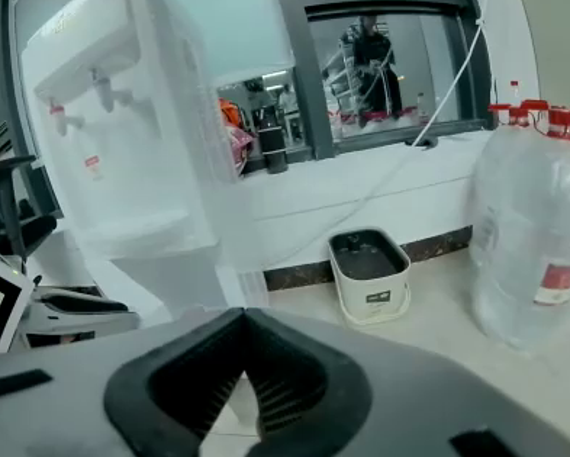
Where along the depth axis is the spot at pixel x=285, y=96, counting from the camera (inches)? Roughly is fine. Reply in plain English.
Seen from the camera, the spot at pixel x=285, y=96 lies at a depth of 33 in.

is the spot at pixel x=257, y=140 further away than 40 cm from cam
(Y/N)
Y

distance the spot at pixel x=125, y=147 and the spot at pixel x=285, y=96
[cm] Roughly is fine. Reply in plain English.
The spot at pixel x=125, y=147 and the spot at pixel x=285, y=96 are 77 cm apart.

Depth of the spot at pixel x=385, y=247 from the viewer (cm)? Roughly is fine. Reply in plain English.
The camera is separated from the spot at pixel x=385, y=247 by 63 cm.

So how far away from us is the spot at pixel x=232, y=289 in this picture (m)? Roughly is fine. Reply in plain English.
From the lens, the spot at pixel x=232, y=289 is about 0.40 m away.

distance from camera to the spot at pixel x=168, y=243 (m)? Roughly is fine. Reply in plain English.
Looking through the camera, the spot at pixel x=168, y=243 is about 0.30 m away.

